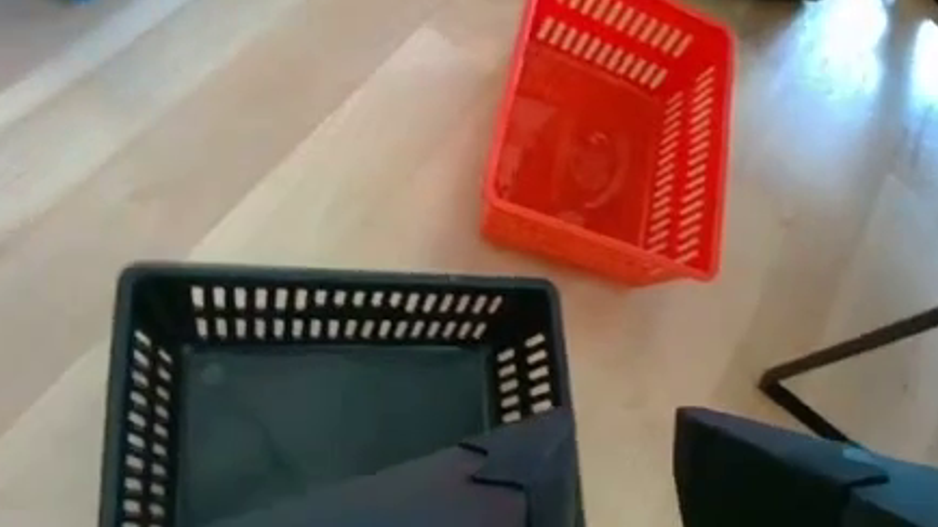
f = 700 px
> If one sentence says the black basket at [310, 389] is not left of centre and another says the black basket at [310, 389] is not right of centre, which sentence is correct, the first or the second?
the second
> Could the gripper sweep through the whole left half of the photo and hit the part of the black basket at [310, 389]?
yes
